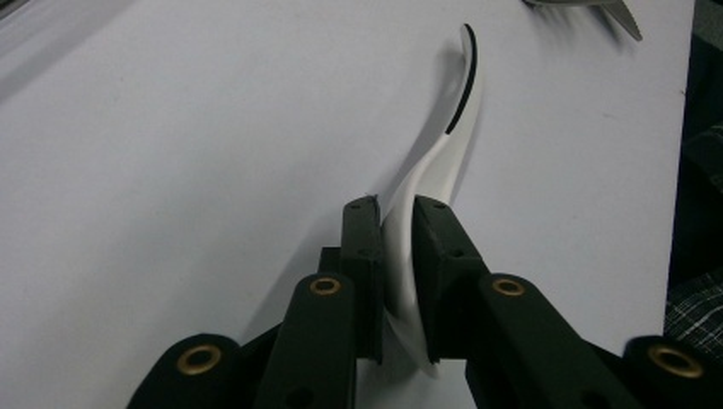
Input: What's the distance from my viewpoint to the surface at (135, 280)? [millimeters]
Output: Around 110 mm
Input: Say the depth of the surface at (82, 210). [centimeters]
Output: Around 11.6 cm
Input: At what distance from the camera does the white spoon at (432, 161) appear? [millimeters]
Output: Around 121 mm
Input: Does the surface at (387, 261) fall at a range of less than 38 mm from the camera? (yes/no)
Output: No
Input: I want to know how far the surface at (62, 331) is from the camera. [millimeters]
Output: Around 102 mm
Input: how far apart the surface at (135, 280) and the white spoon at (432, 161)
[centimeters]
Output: Around 9.8 cm
